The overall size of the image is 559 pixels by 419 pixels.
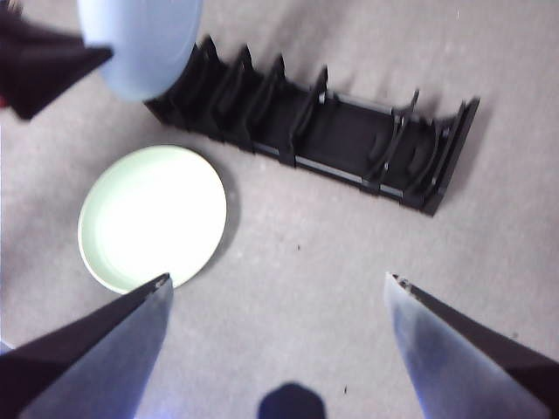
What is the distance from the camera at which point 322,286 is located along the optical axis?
463mm

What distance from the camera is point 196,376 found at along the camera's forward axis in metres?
0.454

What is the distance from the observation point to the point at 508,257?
0.439 meters

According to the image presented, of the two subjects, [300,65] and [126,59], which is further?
[300,65]

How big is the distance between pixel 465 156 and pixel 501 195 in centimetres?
6.2

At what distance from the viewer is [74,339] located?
84 mm

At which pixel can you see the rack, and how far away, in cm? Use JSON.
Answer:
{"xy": [323, 131], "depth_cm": 52.0}

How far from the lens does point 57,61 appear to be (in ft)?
1.053

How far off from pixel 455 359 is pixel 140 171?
1.706 ft

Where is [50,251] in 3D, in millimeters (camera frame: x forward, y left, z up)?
(540, 322, -60)

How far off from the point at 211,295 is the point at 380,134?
0.956 feet

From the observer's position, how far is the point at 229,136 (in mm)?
526

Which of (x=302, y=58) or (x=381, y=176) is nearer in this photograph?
(x=381, y=176)

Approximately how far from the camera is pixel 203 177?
0.523 meters

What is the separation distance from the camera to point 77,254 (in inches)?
20.92

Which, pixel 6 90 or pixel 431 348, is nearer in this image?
pixel 431 348

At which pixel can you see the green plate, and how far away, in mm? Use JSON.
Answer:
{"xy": [153, 219], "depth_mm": 529}

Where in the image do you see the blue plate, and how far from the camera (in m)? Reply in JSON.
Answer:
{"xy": [141, 39], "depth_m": 0.351}

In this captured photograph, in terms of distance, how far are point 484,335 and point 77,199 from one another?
58.1cm

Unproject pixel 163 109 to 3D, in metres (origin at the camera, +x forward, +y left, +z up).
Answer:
(0.546, 0.170, 0.137)
